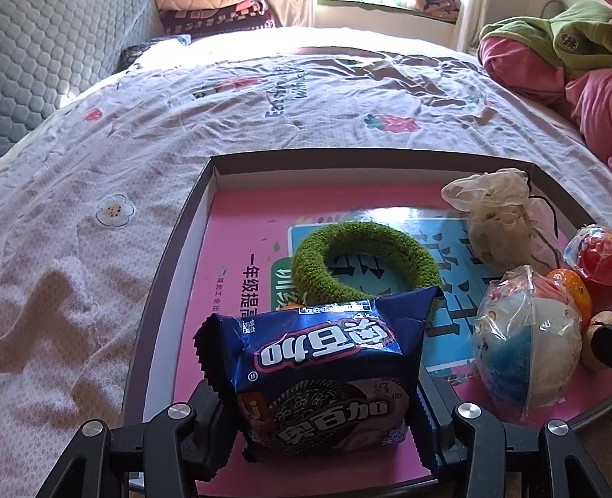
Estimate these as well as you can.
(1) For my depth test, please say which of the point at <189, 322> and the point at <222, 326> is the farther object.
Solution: The point at <189, 322>.
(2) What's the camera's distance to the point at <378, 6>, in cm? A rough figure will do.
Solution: 204 cm.
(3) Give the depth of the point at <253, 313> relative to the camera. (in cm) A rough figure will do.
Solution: 16 cm.
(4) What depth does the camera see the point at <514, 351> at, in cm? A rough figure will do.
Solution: 9 cm.
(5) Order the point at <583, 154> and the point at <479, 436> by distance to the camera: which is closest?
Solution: The point at <479, 436>.
